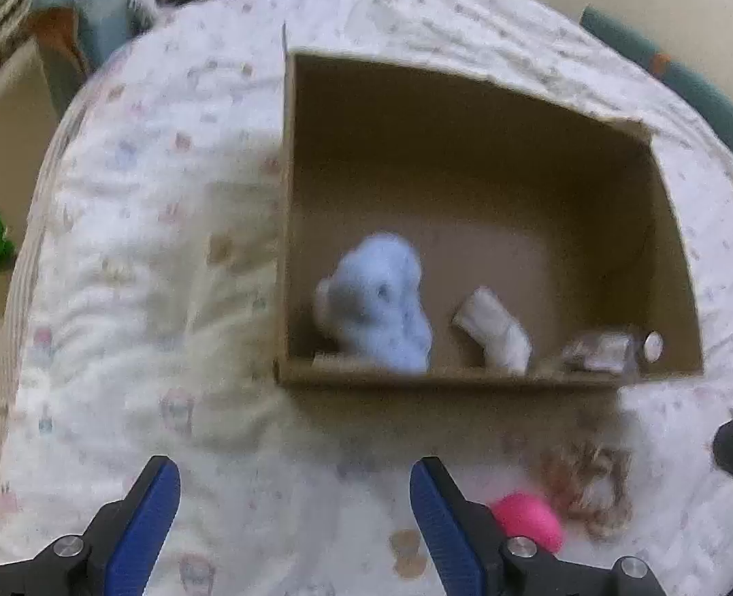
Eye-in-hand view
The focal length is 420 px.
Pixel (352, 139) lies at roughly 29.2 cm from the camera.
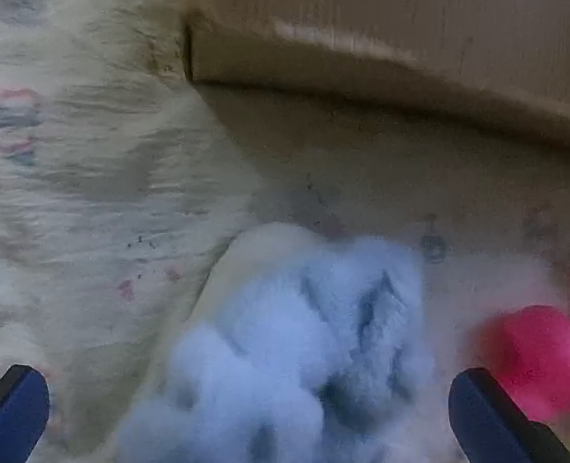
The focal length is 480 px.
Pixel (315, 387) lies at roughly 10.1 cm from the camera.
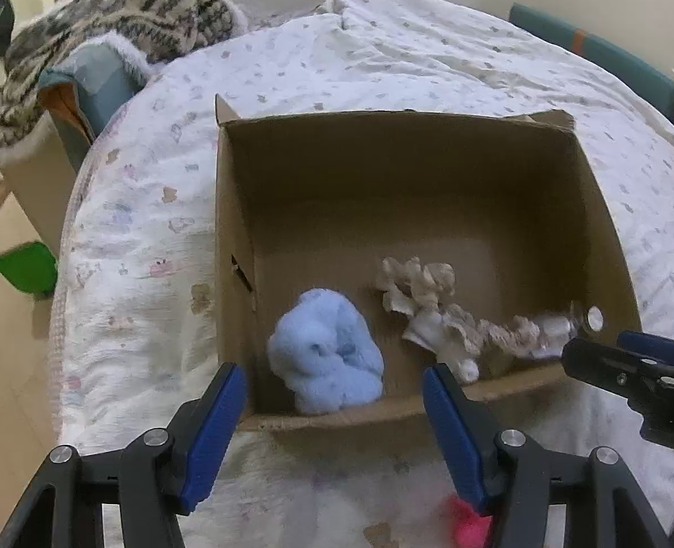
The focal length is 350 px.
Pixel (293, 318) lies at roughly 18.4 cm from the camera.
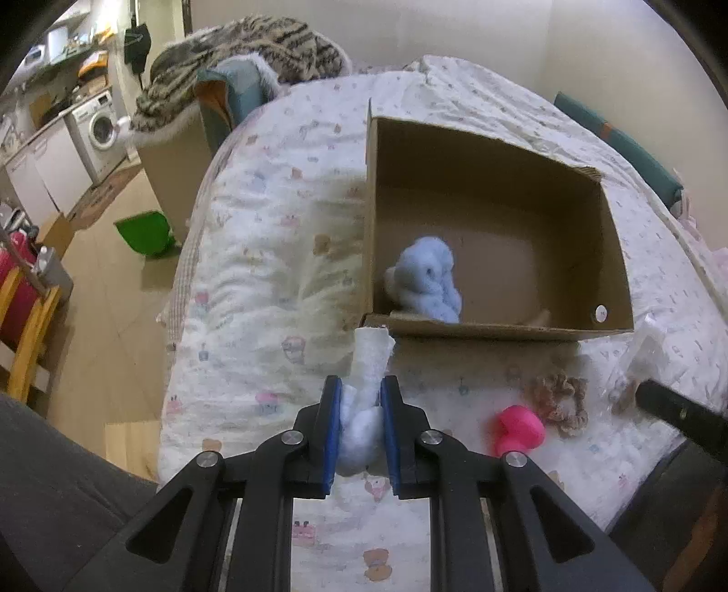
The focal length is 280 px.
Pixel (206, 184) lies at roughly 37.3 cm from the camera.
